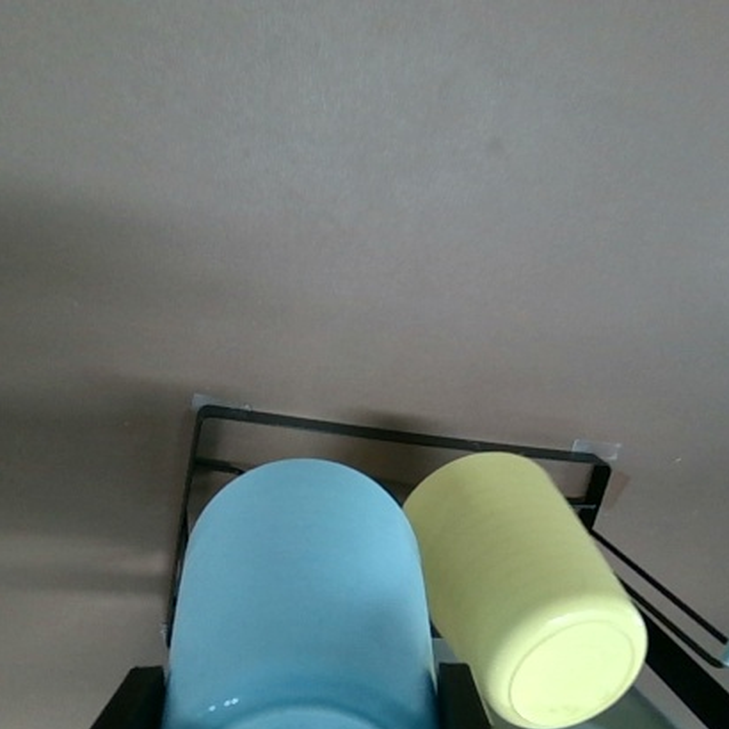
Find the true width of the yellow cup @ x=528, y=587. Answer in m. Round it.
Approx. 0.07 m

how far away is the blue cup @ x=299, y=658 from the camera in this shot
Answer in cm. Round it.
Approx. 13 cm

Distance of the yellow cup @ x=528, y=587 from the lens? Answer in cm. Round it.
Approx. 23 cm

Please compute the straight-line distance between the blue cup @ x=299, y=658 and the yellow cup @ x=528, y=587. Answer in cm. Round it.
Approx. 12 cm

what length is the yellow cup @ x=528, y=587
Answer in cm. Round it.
Approx. 11 cm

